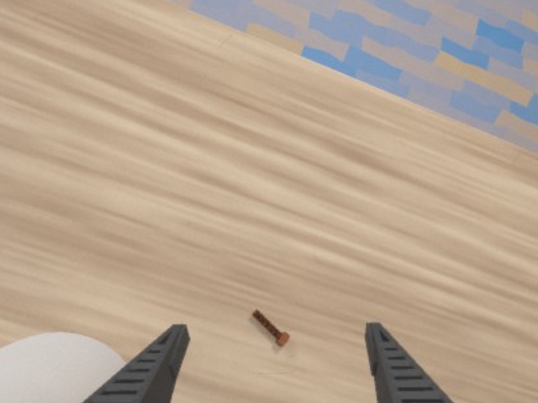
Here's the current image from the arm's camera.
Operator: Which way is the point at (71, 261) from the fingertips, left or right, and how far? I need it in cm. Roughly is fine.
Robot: 10 cm to the left
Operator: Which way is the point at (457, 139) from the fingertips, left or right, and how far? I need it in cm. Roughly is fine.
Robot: 10 cm to the right
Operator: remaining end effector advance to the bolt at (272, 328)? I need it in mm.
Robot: 35 mm
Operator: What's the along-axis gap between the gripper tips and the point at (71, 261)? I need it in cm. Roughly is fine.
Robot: 5 cm
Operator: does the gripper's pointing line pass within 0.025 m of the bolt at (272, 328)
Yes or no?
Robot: no
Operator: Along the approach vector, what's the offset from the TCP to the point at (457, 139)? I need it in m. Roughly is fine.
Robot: 0.11 m
